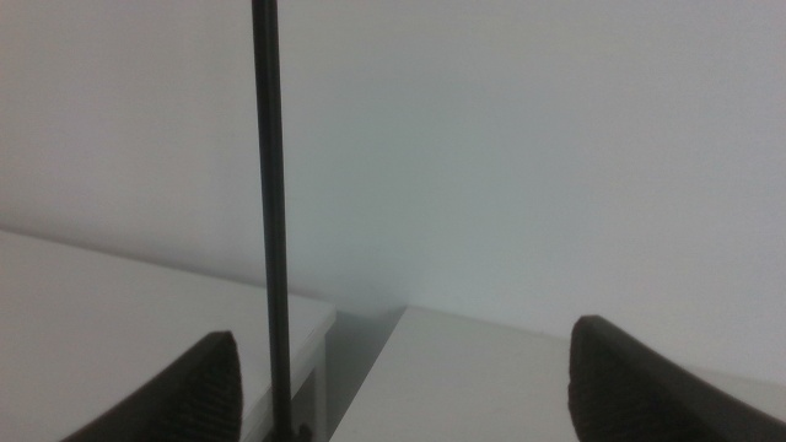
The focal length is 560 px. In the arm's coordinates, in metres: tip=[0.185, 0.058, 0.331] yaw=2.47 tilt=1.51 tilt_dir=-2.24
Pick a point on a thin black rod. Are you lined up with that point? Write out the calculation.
Thin black rod: pixel (273, 221)
Going straight down, the gripper lands: below the image
Offset right in the image ≈ -0.093 m
Offset up in the image ≈ 0.310 m
Image right, in the arm's axes = (cos(yaw), sin(yaw)) = (cos(2.47), sin(2.47)) = (-0.783, 0.622)
Image up, in the arm's axes = (-sin(yaw), cos(yaw)) = (-0.622, -0.783)
Move = offset right × image right + offset up × image up = -0.093 × (-0.783, 0.622) + 0.310 × (-0.622, -0.783) = (-0.120, -0.301) m
Goal = tip + move = (0.185, 0.058) + (-0.120, -0.301) = (0.065, -0.243) m
Length of the move = √((-0.120)² + (-0.301)²) = 0.324 m
Lined up (within 0.02 m)? 0.324 ≥ 0.02, so no
